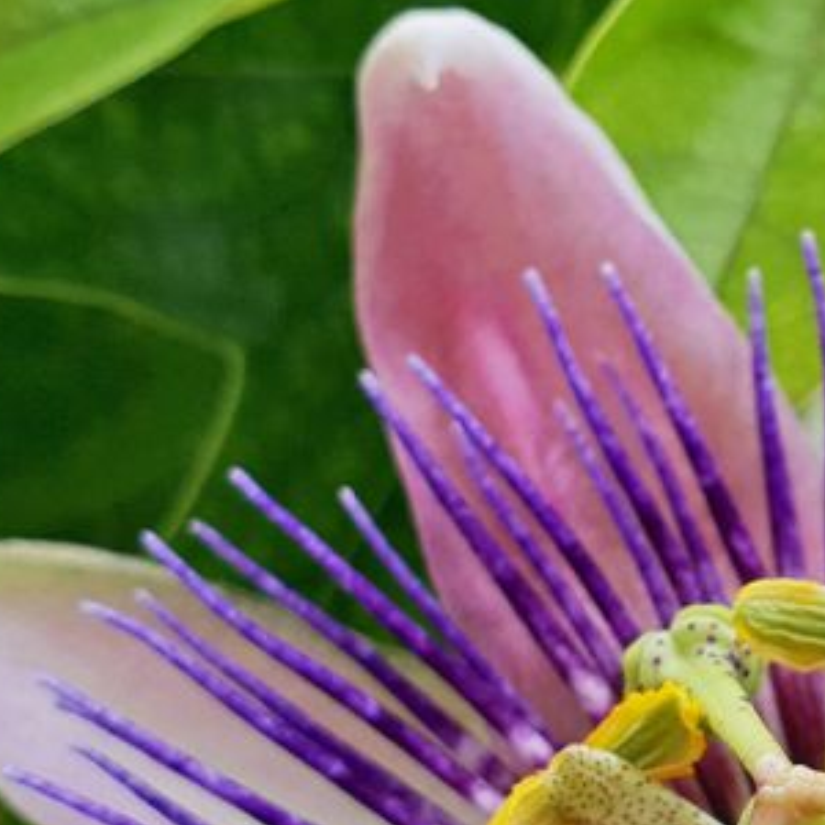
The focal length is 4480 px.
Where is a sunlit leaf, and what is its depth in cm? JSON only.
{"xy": [812, 75], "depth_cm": 17.4}
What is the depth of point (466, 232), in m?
0.165
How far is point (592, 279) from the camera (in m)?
0.165
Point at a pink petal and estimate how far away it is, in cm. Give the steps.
Pixel: (474, 312)
Edges: (430, 15), (573, 713)
Span in pixels = √((573 − 430)² + (713 − 15)²) = 712 px
Actual span ≈ 2.6 cm
Depth = focal length × actual span ÷ span in pixels = 4480 × 2.6 ÷ 712 = 16.4 cm
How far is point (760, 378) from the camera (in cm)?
16.2
